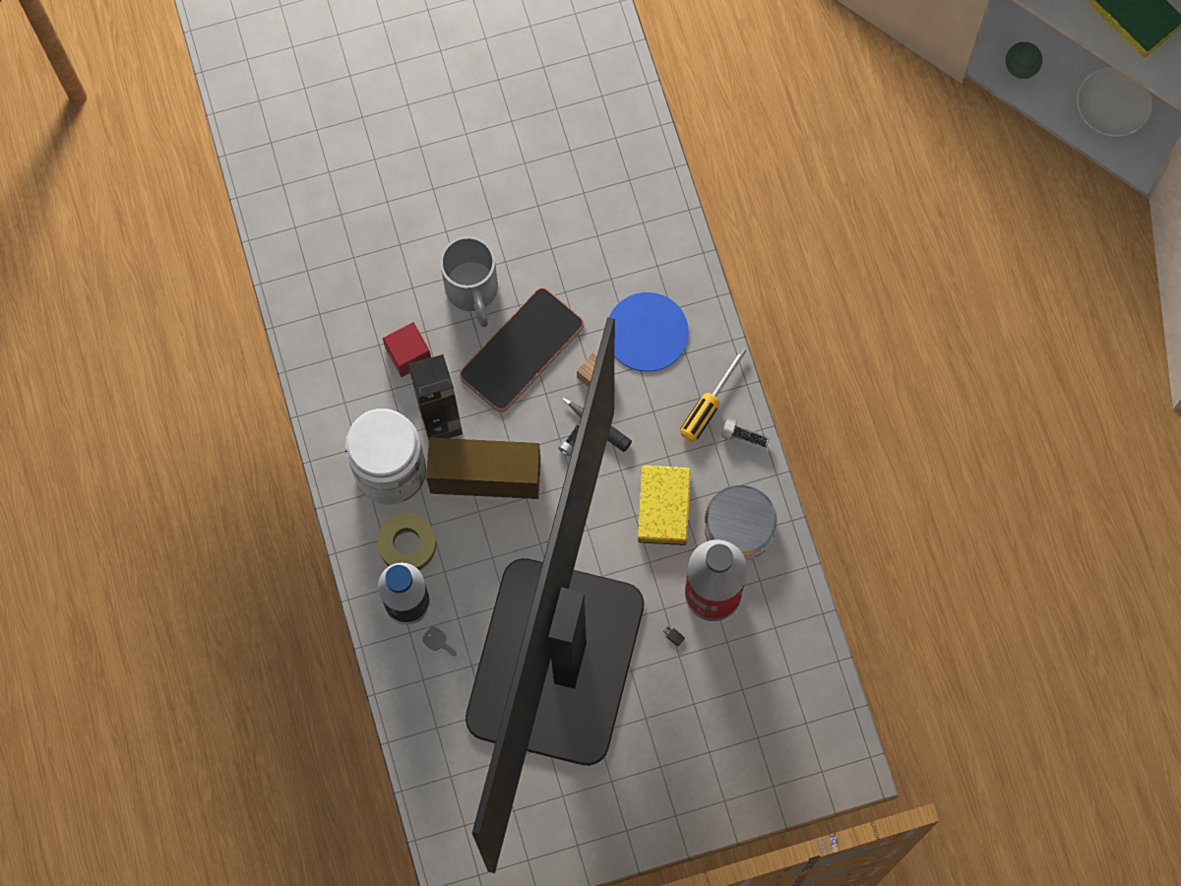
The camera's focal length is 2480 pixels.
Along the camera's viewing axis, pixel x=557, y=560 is 2.51 metres out.
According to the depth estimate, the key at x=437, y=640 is 2.90 metres from the camera.
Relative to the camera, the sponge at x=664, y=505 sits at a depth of 2.92 metres.
